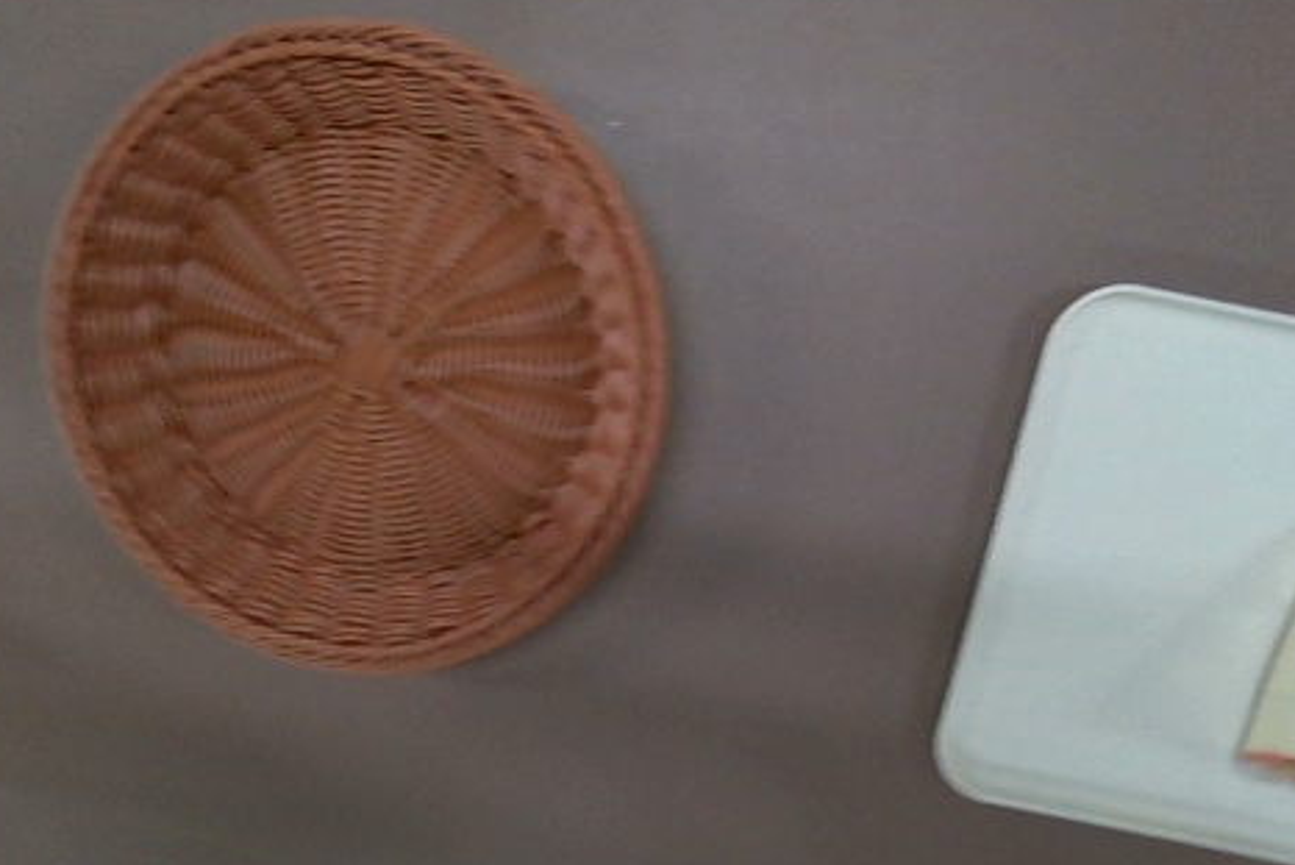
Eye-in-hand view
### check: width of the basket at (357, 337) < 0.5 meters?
yes

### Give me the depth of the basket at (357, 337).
Around 52.2 centimeters.

